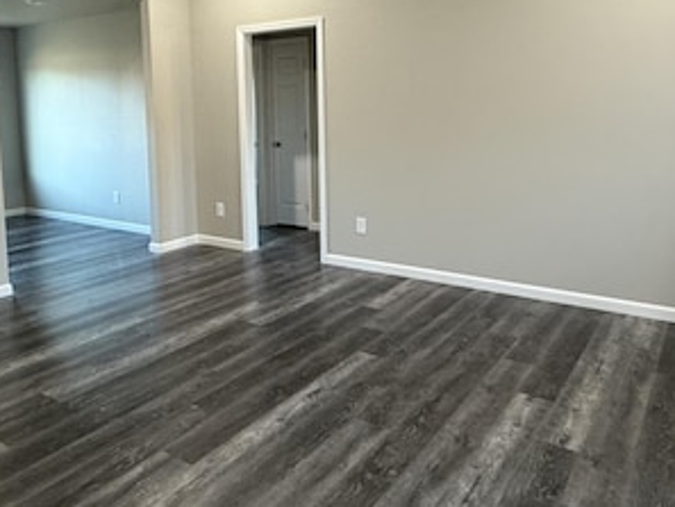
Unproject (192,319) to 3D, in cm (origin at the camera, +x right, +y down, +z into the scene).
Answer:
(-97, 39, 397)

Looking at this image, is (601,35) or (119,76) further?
(119,76)

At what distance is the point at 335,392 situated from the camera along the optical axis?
9.90 feet

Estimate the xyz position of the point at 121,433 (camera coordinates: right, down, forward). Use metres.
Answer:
(-0.95, 0.74, 2.69)

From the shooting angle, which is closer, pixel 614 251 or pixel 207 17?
pixel 614 251

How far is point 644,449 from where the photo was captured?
2.55 m

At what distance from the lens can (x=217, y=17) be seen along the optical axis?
5.31 m

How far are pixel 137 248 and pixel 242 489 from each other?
13.5ft

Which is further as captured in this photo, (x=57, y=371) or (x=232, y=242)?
(x=232, y=242)

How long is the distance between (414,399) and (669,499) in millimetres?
1079

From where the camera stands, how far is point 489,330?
3721 mm

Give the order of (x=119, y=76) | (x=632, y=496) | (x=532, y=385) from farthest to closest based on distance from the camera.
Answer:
(x=119, y=76) > (x=532, y=385) > (x=632, y=496)

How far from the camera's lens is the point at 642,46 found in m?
3.45

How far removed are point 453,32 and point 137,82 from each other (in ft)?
12.9

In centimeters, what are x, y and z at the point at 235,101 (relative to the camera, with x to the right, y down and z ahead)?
(-101, -153, 545)

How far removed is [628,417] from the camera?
277 centimetres

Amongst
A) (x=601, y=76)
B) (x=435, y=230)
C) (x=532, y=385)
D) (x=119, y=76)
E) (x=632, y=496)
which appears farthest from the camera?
(x=119, y=76)

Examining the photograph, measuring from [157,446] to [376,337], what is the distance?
4.89ft

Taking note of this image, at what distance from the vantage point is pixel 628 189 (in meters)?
3.71

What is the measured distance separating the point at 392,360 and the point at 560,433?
97 centimetres

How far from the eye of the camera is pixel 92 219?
7.28 meters

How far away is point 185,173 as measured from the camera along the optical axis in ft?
19.2

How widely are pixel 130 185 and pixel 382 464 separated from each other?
532cm
